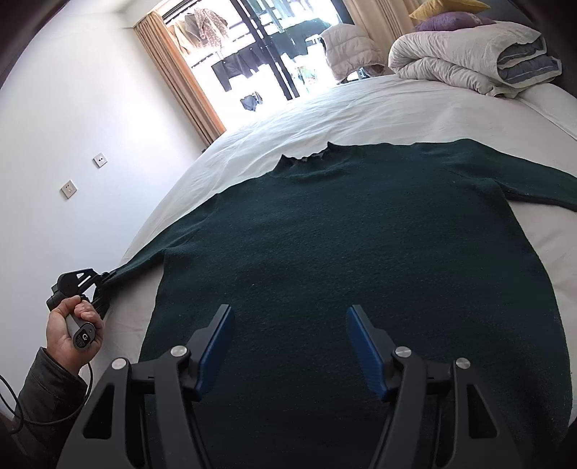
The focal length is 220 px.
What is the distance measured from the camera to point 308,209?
281mm

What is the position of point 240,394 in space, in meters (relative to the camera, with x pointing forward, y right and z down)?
(0.143, -0.038, 0.112)

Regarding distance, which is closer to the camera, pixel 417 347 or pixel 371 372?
pixel 371 372

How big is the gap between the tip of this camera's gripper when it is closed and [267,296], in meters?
0.080

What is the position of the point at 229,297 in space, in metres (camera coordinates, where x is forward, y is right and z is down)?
(0.224, -0.063, 0.049)

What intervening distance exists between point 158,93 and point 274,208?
91.65 inches

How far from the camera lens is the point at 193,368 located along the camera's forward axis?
64mm

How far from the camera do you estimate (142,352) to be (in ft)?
0.728

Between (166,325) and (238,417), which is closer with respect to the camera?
(238,417)

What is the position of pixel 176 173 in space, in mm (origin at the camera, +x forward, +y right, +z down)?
(1748, -1033, -704)

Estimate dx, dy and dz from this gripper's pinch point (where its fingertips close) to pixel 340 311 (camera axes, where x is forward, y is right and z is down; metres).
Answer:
(0.036, 0.038, 0.011)

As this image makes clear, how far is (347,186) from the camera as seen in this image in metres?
0.282

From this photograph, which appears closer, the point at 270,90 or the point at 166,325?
the point at 166,325

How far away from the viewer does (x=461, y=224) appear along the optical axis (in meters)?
0.168

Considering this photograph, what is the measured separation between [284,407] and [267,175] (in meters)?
0.380

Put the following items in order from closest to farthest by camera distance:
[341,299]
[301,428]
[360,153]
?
1. [301,428]
2. [341,299]
3. [360,153]

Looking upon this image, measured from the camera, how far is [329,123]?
0.539m

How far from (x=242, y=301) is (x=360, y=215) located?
15.5 centimetres

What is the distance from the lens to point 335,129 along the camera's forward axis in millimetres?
488

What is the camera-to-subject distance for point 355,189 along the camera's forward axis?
0.884ft

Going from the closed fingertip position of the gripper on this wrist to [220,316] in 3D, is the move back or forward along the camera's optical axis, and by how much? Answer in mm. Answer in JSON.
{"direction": "back", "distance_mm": 32}

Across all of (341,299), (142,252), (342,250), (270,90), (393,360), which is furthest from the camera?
(270,90)

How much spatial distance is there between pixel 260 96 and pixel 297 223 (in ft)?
12.258

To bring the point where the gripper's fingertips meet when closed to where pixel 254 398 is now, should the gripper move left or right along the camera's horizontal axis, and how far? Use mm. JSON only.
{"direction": "left", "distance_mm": 27}

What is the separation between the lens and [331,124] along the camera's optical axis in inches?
20.73

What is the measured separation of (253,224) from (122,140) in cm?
169.0

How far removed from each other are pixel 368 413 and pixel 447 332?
0.076 m
